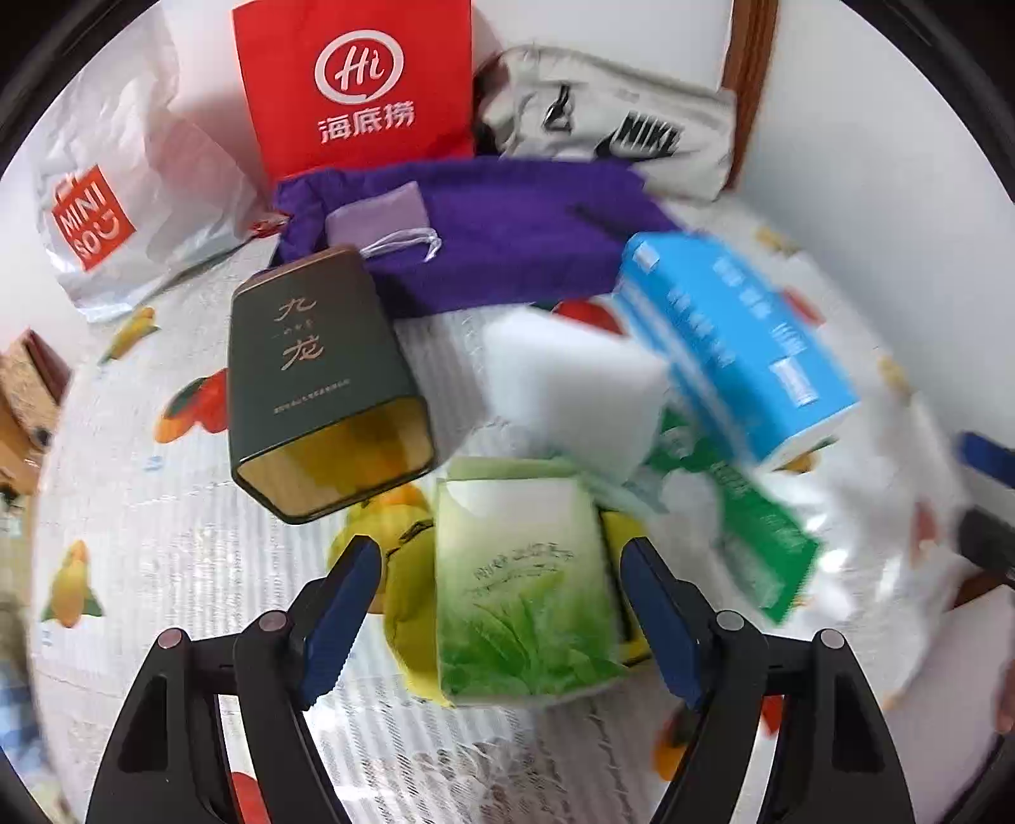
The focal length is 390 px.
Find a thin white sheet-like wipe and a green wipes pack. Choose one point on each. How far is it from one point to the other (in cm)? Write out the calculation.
Thin white sheet-like wipe: pixel (583, 387), depth ≈ 16.2 cm
Green wipes pack: pixel (526, 610), depth ≈ 10.8 cm
Offset across the image ≈ 7.8 cm
Depth offset = 16.2 − 10.8 = 5.4 cm
Straight-line distance = √(offset across the image² + depth offset²) = √(7.8² + 5.4²) = 9.5 cm
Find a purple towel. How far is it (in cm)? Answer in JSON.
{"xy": [526, 230], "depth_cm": 30.0}
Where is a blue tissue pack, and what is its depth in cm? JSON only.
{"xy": [748, 370], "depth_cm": 16.3}
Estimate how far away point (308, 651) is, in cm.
6.4
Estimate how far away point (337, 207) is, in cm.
30.8
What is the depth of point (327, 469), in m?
0.15
